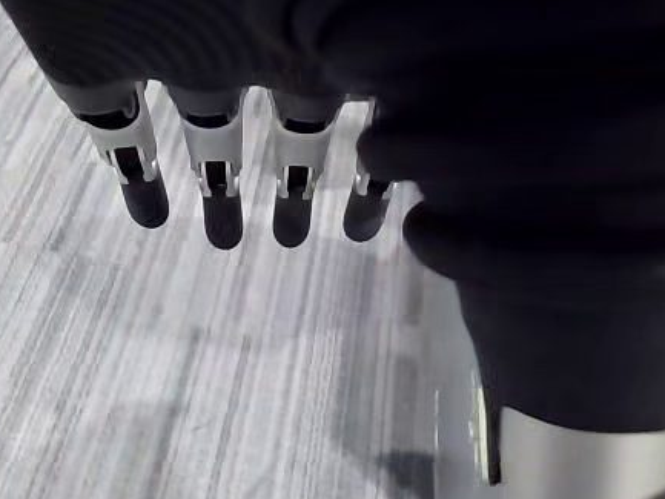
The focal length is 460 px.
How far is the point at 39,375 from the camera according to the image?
1.843ft

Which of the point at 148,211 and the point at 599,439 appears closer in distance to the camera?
the point at 599,439

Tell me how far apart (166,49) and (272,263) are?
2.063ft

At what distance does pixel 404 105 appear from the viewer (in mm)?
63

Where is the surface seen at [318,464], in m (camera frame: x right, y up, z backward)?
(-0.017, -0.264, -0.542)

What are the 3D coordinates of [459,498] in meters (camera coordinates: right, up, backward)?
(0.156, -0.303, -0.539)

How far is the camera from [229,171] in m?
0.159

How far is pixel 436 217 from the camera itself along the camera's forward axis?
0.067m

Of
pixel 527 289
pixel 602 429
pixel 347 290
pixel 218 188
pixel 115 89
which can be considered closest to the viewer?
pixel 527 289

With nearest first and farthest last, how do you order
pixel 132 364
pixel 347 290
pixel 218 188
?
pixel 218 188 < pixel 132 364 < pixel 347 290

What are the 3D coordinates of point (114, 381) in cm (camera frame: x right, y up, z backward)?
(-28.1, -17.0, -56.9)

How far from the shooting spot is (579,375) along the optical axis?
66mm

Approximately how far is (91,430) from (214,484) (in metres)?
0.166

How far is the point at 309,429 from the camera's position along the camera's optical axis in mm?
566

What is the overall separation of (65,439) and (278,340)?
0.946ft

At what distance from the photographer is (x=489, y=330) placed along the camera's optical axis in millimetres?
71

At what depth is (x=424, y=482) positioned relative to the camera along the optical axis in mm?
545

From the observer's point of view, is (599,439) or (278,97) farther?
(278,97)

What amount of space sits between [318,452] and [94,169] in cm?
57.0

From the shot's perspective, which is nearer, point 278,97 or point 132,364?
point 278,97

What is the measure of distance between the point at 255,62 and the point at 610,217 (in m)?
0.059

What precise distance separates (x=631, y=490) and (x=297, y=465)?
0.507 metres

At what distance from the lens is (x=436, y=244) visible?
6.7 cm
